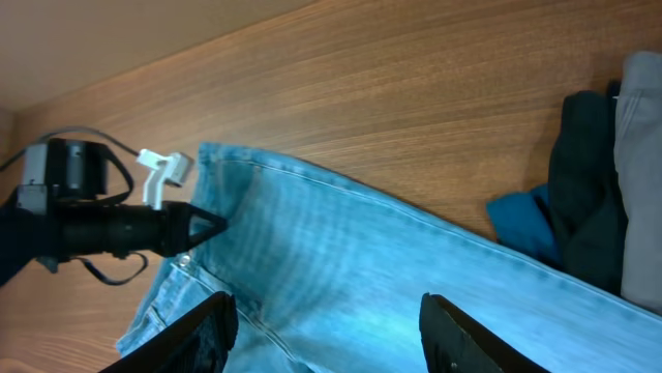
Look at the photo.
Is the jeans near (329,255) less than 20 cm away from the gripper tips or not? Return a boolean.
Answer: false
